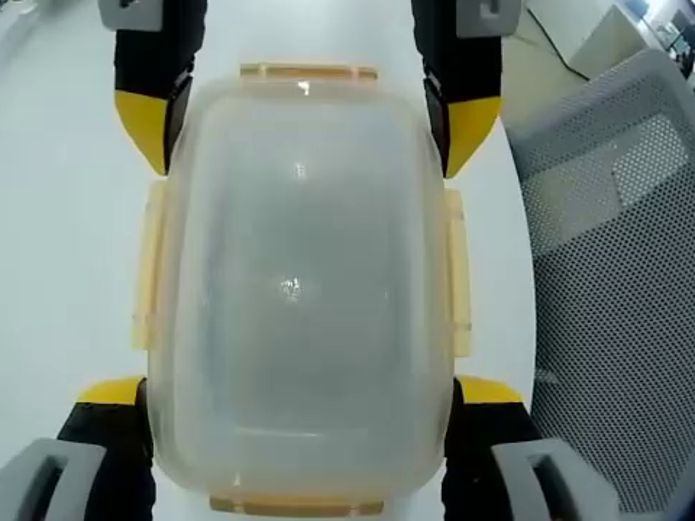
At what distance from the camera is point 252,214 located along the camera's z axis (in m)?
0.156

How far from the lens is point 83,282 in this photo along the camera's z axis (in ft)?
0.478

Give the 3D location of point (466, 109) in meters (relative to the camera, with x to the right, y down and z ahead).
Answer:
(0.041, -0.049, 0.088)

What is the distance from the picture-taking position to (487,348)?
0.578 feet

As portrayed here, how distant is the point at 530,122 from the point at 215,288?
260 millimetres

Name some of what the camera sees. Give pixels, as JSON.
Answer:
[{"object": "grey mesh office chair", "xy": [642, 249]}, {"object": "clear plastic food container", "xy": [300, 278]}, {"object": "white table", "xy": [3, 264]}]

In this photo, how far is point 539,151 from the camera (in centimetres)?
20.5

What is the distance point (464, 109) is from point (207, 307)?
0.146 metres

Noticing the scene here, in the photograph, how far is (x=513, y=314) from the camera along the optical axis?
0.601 ft

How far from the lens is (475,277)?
18.4 centimetres

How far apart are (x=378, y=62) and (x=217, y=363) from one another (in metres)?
0.242

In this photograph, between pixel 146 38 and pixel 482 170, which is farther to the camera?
pixel 482 170

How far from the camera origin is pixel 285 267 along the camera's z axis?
160 mm

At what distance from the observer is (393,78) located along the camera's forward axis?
0.207 m

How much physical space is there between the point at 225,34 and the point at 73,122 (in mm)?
159

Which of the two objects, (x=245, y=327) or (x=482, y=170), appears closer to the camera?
(x=245, y=327)

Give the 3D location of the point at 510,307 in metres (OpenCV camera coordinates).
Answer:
(0.110, 0.033, 0.184)

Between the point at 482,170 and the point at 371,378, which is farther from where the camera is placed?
the point at 482,170
